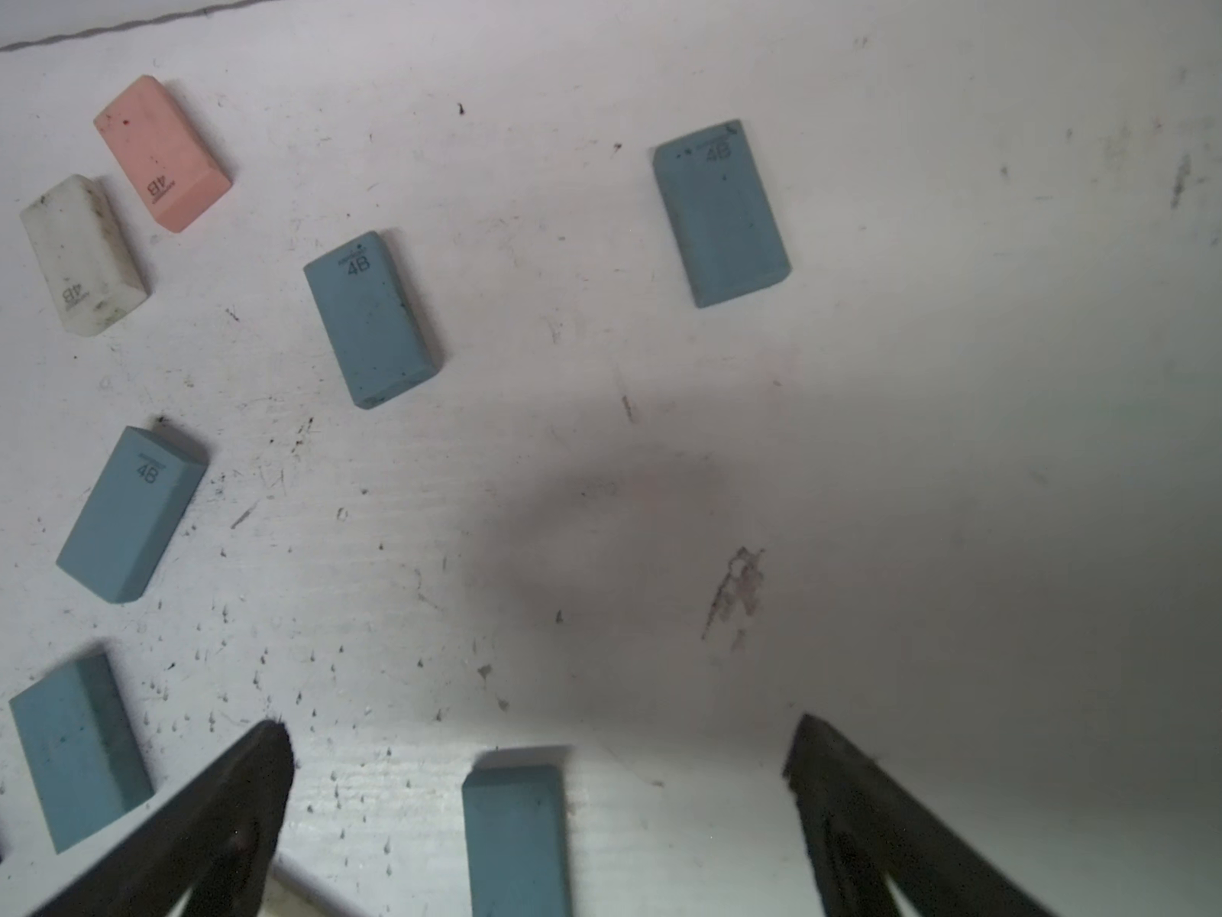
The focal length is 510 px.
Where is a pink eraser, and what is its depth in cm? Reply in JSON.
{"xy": [155, 144], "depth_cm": 16.7}
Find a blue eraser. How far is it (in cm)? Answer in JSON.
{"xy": [715, 199], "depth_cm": 14.3}
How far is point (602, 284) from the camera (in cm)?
15.4
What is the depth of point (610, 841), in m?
0.136
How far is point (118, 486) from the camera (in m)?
0.155
